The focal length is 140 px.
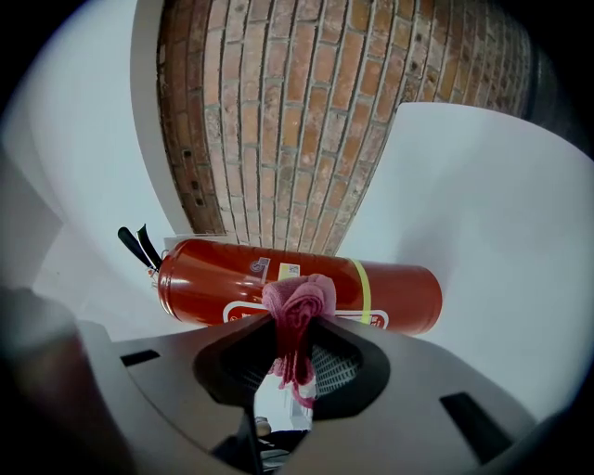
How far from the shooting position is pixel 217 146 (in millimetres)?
357

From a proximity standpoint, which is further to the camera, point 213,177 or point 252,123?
point 213,177

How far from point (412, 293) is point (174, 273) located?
0.301 m

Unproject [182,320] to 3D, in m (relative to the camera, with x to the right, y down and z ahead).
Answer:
(-0.148, 0.102, 0.145)

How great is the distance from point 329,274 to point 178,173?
2.049 feet

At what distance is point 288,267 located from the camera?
0.156 m

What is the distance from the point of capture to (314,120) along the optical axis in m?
0.301

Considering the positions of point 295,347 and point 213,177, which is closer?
point 295,347

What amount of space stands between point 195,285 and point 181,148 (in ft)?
1.685

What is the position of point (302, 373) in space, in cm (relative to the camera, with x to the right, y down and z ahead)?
(0.8, 10.7, 9.2)

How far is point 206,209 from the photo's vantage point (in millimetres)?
536

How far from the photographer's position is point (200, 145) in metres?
0.350

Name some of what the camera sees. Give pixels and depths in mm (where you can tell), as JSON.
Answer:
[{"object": "extinguisher", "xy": [394, 291], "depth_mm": 148}, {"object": "cloth", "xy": [298, 300], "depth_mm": 96}, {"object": "label", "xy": [244, 314]}]

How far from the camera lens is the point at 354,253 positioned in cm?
48.4

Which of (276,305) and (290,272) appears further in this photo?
(290,272)

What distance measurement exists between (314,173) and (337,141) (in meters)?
0.119

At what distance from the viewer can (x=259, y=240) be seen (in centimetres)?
65.4

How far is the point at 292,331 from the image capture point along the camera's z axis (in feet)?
0.310
